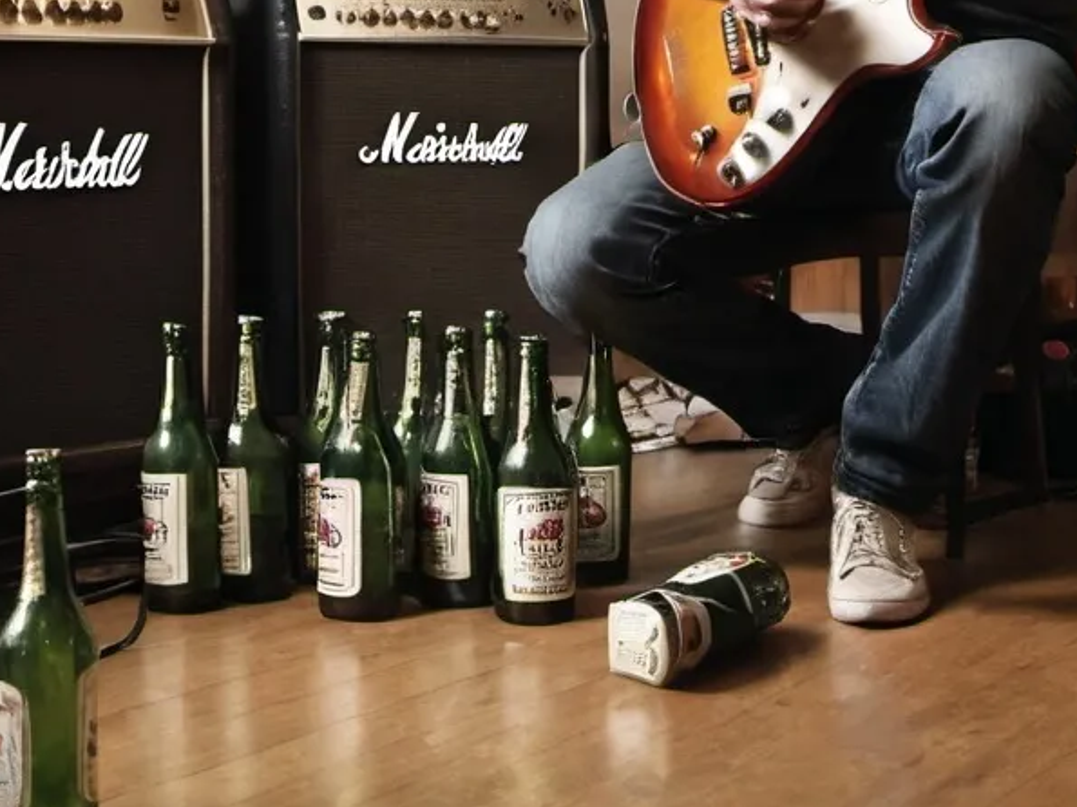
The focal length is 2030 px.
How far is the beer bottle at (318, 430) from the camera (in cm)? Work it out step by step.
Opposite edges: (339, 310), (300, 578)
Real size ≈ 26.9 cm
Size in the image = √((339 - 300)² + (578 - 310)²) = 271 px
Depth = focal length × real size / size in the image = 2030 × 26.9 / 271 = 201.5 cm
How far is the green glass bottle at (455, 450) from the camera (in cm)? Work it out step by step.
Opposite edges: (455, 325), (455, 609)
Real size ≈ 27.9 cm
Size in the image = 609 - 325 = 284 px
Depth = focal length × real size / size in the image = 2030 × 27.9 / 284 = 199.4 cm
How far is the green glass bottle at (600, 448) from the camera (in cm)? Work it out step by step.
Opposite edges: (593, 342), (609, 585)
Real size ≈ 25.4 cm
Size in the image = √((609 - 593)² + (585 - 342)²) = 244 px
Depth = focal length × real size / size in the image = 2030 × 25.4 / 244 = 211.3 cm
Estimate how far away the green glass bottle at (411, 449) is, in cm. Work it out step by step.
Opposite edges: (420, 310), (400, 580)
Real size ≈ 26.9 cm
Size in the image = √((420 - 400)² + (580 - 310)²) = 271 px
Depth = focal length × real size / size in the image = 2030 × 26.9 / 271 = 201.5 cm
